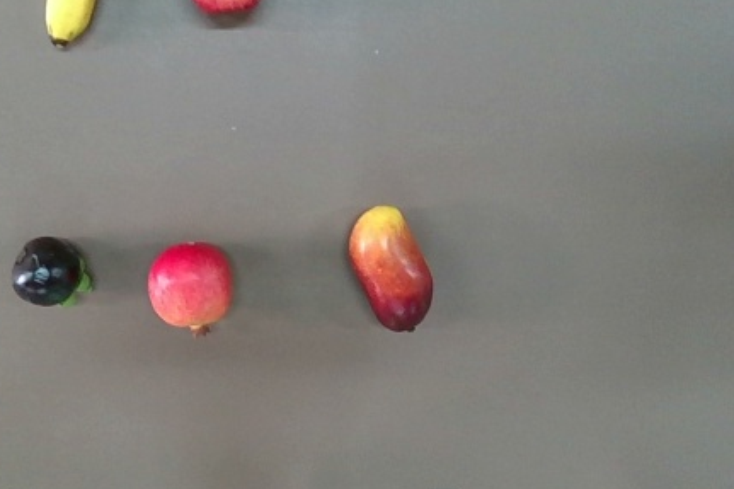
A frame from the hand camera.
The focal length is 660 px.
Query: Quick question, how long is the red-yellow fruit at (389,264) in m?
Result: 0.115 metres.
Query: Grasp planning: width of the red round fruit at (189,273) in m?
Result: 0.073 metres.
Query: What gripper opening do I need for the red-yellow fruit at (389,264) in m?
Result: 0.061 metres.
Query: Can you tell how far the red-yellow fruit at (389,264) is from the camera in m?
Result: 0.596 metres.
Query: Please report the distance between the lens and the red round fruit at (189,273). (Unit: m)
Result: 0.577 metres.
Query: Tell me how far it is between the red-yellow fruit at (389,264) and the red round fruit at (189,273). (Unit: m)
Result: 0.178 metres.
